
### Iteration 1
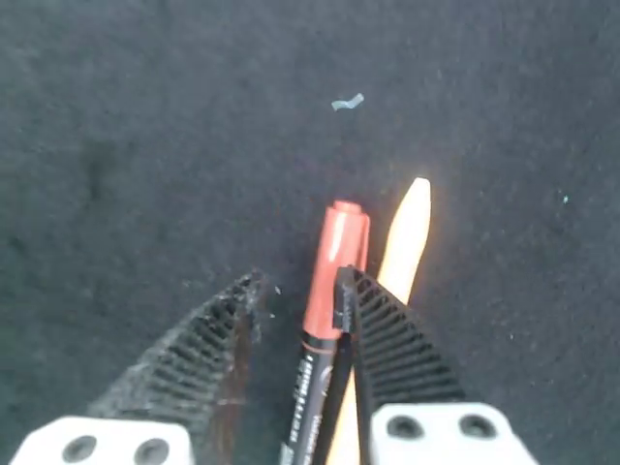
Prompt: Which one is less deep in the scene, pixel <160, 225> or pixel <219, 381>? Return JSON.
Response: {"result": "pixel <219, 381>"}

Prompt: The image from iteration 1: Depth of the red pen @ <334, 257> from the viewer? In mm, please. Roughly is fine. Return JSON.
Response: {"result_mm": 129}


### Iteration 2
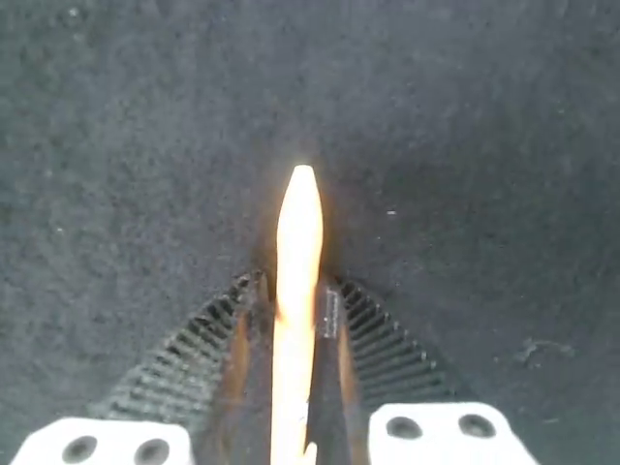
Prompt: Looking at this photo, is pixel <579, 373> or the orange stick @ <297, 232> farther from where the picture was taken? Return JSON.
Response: {"result": "pixel <579, 373>"}

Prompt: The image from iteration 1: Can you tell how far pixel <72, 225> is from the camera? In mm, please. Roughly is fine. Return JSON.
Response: {"result_mm": 133}

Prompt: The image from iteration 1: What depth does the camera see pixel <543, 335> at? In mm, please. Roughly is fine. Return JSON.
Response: {"result_mm": 157}

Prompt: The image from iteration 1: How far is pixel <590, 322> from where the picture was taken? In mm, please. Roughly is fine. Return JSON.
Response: {"result_mm": 158}

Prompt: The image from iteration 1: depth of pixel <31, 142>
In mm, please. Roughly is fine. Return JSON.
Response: {"result_mm": 127}

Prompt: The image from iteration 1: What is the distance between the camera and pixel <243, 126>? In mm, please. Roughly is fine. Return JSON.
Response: {"result_mm": 133}

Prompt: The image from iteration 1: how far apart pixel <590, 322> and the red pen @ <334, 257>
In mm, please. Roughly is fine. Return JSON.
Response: {"result_mm": 101}

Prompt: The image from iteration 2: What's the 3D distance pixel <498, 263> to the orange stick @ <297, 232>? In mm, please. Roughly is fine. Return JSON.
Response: {"result_mm": 54}

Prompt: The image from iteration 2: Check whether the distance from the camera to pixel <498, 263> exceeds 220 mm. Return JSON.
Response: {"result": false}

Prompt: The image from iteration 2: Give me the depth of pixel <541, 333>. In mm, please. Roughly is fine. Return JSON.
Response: {"result_mm": 125}

